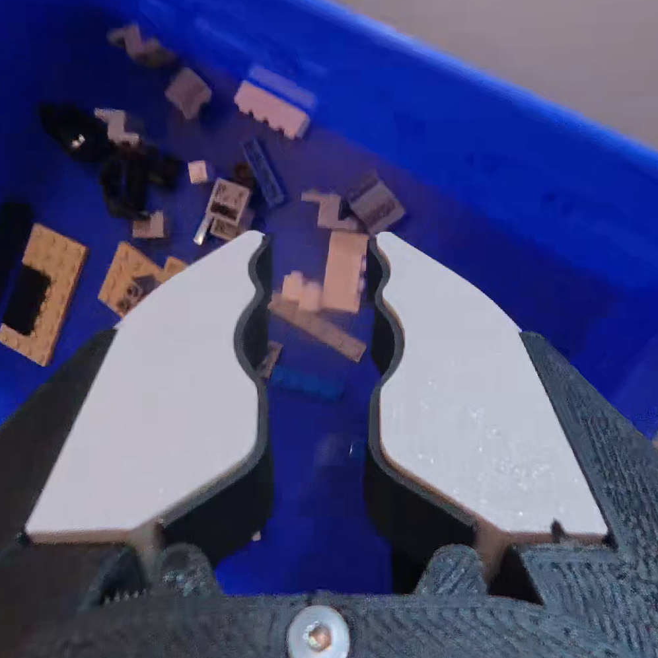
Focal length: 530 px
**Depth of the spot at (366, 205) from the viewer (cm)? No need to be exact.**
20 cm

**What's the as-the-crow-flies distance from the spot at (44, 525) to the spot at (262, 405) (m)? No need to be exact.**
0.03 m

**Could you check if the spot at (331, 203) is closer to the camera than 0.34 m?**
Yes

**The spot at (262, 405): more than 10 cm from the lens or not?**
No

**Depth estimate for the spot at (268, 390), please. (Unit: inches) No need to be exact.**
9 in

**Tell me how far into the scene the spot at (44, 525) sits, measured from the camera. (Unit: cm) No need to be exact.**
7 cm

